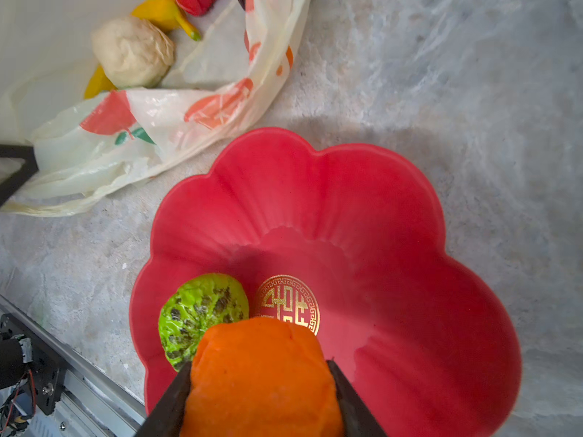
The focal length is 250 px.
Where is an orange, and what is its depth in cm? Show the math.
Pixel: (260, 386)
Opposite edges: (190, 377), (333, 377)
Span in the image = 333 - 190 = 143 px
Physical span: about 4.4 cm
Distance = focal length * physical span / span in the image = 250 * 4.4 / 143 = 7.7 cm
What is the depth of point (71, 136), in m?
0.224
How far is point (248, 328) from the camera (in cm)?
8.5
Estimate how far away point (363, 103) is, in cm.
19.9
